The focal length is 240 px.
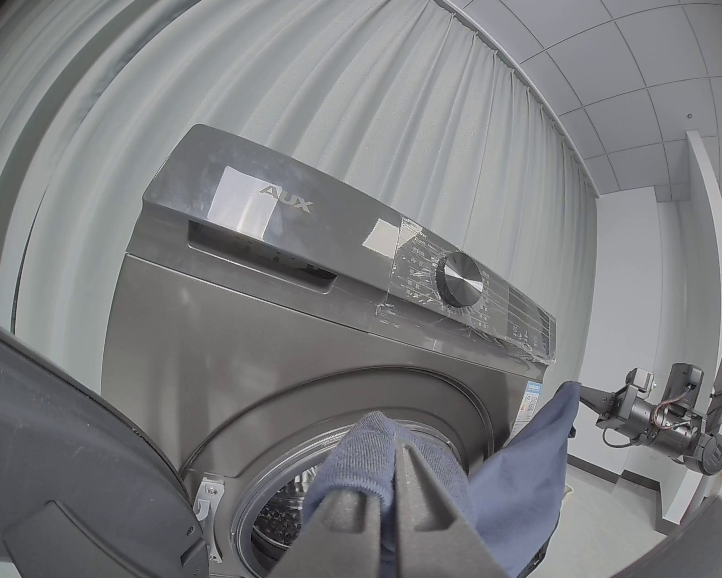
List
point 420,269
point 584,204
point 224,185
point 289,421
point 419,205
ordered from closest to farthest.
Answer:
point 224,185, point 289,421, point 420,269, point 419,205, point 584,204

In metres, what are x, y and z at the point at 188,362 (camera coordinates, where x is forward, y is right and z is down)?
(0.158, -0.134, 0.053)

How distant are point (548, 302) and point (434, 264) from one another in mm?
1562

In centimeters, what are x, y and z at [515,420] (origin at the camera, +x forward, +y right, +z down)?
(31.0, 25.1, 21.2)

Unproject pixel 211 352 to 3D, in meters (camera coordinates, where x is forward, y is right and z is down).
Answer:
(0.165, -0.115, 0.046)

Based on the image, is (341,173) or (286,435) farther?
(341,173)

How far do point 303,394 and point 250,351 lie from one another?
0.06 meters

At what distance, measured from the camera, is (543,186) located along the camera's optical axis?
133.0 centimetres

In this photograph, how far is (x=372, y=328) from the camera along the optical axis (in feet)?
0.69

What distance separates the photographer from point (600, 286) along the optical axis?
5.670ft

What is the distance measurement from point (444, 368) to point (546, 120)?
249.4 cm

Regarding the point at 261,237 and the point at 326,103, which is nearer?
the point at 261,237

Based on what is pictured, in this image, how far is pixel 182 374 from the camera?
15.5cm

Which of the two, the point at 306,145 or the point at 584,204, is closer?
the point at 306,145

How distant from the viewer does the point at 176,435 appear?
149 mm

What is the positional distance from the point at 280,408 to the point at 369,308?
0.389 feet

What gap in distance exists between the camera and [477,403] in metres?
0.28

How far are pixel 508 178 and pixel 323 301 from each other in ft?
4.68

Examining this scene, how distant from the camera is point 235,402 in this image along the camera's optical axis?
0.558ft

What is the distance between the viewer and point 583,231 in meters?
1.67

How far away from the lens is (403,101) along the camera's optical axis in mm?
898

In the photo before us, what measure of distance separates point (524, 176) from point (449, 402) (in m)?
1.57

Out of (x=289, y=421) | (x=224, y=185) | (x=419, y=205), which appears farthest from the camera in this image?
(x=419, y=205)
